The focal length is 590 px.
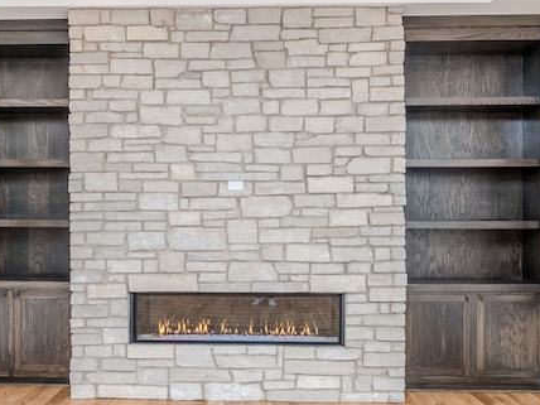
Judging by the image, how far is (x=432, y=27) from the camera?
4.56m

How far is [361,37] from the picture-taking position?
4.34 m

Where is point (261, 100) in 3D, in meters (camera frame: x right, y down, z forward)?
(-0.06, -0.74, 4.31)

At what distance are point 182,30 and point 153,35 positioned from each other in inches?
8.6

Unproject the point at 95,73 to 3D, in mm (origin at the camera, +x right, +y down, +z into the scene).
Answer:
(-1295, -953, 4334)

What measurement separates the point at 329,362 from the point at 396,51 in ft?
7.60

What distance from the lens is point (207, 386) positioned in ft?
13.9

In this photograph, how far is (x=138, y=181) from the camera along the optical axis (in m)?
4.30

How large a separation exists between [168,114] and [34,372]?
7.40 ft

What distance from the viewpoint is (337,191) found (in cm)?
430

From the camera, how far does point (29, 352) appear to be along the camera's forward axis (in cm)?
447

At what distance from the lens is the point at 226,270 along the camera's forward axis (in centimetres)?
427

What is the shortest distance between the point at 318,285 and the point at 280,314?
373mm

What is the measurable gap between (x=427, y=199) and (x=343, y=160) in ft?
3.52

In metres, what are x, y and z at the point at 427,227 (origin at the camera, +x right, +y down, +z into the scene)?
(1.22, 0.20, 4.61)

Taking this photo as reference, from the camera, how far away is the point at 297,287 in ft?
14.0

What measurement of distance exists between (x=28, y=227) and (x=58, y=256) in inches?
14.2

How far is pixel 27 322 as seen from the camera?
448 centimetres
